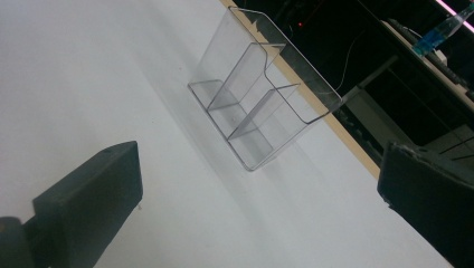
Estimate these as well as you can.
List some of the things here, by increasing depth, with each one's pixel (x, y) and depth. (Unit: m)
- clear acrylic organizer: [258, 91]; 0.216 m
- plastic water bottle: [448, 27]; 0.971 m

